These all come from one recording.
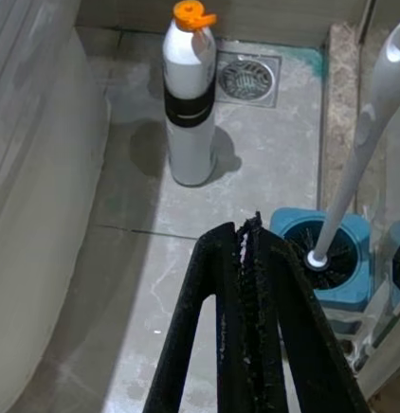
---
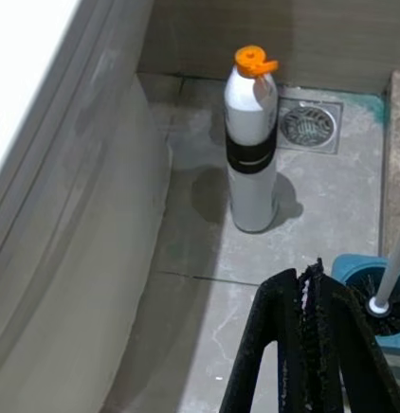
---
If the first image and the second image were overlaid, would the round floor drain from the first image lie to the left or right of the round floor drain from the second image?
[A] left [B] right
A
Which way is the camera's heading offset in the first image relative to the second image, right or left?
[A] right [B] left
A
